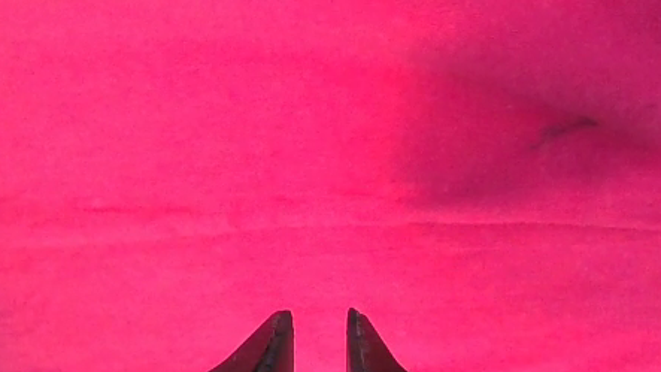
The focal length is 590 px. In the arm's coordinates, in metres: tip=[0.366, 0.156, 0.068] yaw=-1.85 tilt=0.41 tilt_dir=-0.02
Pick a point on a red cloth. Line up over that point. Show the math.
Red cloth: at (500, 126)
Spot straight below the gripper: (342, 235)
Gap right in the picture ≈ 0.047 m
Gap up in the picture ≈ 0.039 m
Picture right, in the arm's axes = (cos(yaw), sin(yaw)) = (cos(-1.85), sin(-1.85)) = (-0.276, -0.961)
Picture up, in the arm's axes = (-sin(yaw), cos(yaw)) = (0.961, -0.276)
Move = gap right × picture right + gap up × picture up = 0.047 × (-0.276, -0.961) + 0.039 × (0.961, -0.276) = (0.025, -0.056) m
Target = tip + move = (0.366, 0.156) + (0.025, -0.056) = (0.391, 0.100) m
Length of the move = √(0.025² + (-0.056)²) = 0.061 m
Lined up before the move (within 0.02 m)? 0.061 ≥ 0.02, so no
